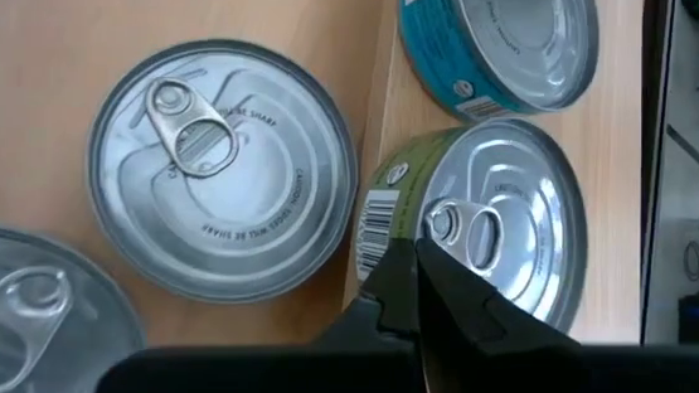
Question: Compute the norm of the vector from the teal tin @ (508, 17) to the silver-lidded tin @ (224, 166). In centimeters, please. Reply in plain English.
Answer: The estimated distance from the silver-lidded tin @ (224, 166) to the teal tin @ (508, 17) is 11.6 centimeters.

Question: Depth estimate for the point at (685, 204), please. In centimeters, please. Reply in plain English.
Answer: Looking through the camera, the point at (685, 204) is about 222.9 centimeters away.

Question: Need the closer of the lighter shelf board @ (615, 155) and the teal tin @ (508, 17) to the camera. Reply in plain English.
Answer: Comparing how far the lighter shelf board @ (615, 155) and the teal tin @ (508, 17) are from the camera, the nearer is the teal tin.

